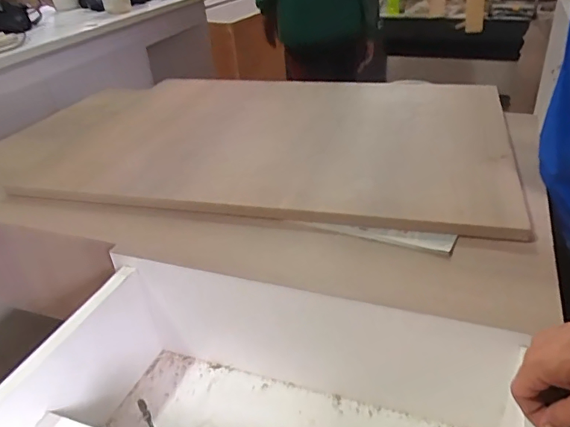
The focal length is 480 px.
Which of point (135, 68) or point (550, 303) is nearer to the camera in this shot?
point (550, 303)

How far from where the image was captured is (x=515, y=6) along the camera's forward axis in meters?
2.270

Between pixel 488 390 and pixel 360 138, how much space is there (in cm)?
48.6

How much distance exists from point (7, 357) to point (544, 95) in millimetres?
2204

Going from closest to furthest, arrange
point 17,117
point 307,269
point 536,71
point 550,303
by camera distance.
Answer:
point 550,303 → point 307,269 → point 17,117 → point 536,71

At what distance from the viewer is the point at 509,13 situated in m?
2.281

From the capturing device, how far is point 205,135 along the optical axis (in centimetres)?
91.0

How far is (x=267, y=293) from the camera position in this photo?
1.967 ft

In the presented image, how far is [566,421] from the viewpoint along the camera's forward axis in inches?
14.96

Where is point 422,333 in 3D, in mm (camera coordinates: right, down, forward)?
(157, 137, 537)

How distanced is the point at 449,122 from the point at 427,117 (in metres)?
0.049

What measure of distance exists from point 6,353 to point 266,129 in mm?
640

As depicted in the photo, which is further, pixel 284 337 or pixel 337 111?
pixel 337 111

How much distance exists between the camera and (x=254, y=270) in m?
0.605

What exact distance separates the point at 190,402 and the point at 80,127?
25.19 inches

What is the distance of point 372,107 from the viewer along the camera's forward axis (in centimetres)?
96.3

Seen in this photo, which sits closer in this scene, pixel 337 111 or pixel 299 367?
pixel 299 367

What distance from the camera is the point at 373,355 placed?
584mm

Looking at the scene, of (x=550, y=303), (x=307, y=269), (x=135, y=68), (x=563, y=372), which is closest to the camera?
(x=563, y=372)

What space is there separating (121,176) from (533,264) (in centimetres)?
63.2

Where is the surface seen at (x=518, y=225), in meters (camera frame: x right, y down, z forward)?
(0.300, 0.015, 0.597)

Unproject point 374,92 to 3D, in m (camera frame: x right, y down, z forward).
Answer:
(0.195, -0.264, 1.026)

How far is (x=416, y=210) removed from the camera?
25.12 inches
